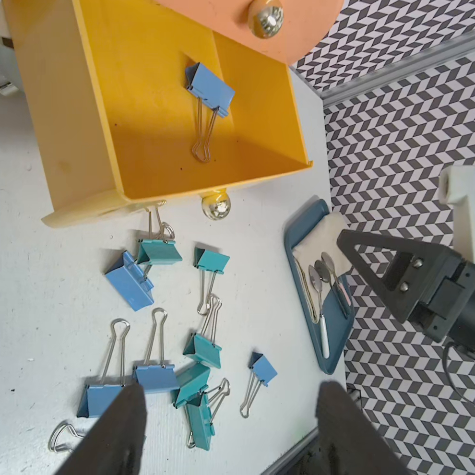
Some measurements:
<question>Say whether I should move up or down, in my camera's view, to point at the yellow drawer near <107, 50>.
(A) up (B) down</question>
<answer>(A)</answer>
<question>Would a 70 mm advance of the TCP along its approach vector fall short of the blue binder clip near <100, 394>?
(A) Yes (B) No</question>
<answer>(A)</answer>
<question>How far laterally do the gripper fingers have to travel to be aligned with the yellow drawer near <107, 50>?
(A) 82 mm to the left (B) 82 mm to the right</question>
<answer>(A)</answer>
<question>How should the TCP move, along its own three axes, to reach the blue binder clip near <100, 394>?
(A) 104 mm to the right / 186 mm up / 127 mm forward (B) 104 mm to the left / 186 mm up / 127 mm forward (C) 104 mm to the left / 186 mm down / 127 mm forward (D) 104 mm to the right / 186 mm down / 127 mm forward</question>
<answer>(C)</answer>
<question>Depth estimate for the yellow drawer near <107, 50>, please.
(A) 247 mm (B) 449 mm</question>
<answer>(A)</answer>
